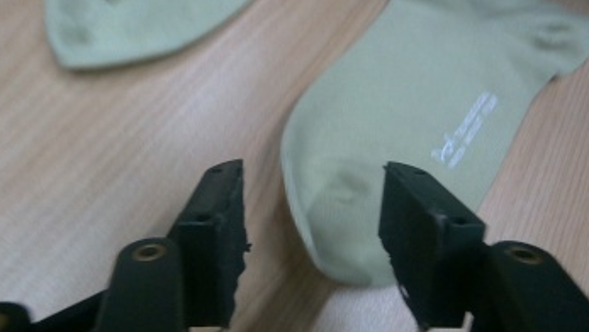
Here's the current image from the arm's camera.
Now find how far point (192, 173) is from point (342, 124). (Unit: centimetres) ~5.9 cm
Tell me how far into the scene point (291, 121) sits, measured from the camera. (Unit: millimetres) ~134 mm
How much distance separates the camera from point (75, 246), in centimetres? ~11.2 cm
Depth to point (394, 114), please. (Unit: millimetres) ~150 mm
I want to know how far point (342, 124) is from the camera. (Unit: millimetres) ~142 mm
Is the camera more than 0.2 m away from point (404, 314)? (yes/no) no
